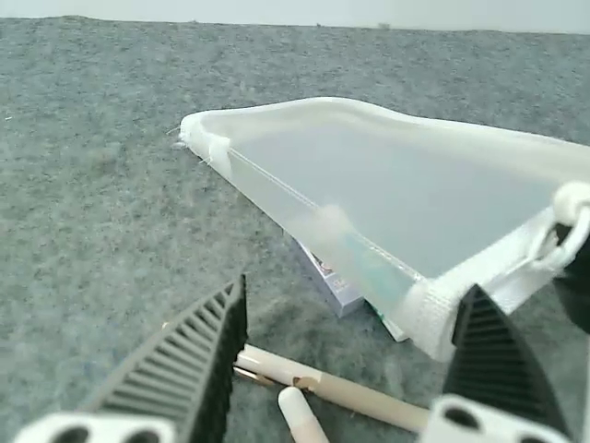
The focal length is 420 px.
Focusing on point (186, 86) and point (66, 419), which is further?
point (186, 86)

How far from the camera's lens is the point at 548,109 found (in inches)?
10.80

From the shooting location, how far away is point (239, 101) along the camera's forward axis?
264 millimetres

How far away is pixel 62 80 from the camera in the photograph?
0.878 ft

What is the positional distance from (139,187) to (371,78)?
16.7cm

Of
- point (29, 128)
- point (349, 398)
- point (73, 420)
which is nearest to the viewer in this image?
point (73, 420)

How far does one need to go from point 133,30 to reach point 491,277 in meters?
0.290

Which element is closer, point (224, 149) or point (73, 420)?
point (73, 420)

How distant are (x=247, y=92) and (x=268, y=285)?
13.8 centimetres

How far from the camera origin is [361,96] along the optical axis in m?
0.272

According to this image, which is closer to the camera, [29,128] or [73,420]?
[73,420]

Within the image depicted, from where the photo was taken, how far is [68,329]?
0.177 metres

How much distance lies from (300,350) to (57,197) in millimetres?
146

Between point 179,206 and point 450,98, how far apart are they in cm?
18.8

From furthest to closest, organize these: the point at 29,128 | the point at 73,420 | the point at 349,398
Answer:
the point at 29,128 → the point at 349,398 → the point at 73,420

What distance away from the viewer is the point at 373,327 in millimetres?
184

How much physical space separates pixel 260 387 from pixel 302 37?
24.6cm

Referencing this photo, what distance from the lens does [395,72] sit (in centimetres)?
28.7

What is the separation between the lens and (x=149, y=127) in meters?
0.246

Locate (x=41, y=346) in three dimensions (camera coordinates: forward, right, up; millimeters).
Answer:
(172, -104, -50)

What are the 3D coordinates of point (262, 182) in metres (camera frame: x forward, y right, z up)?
(0.208, -0.016, 0.021)

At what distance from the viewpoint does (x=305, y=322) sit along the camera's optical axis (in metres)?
0.183

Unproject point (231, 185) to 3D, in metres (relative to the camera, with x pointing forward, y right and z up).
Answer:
(0.223, -0.033, 0.021)
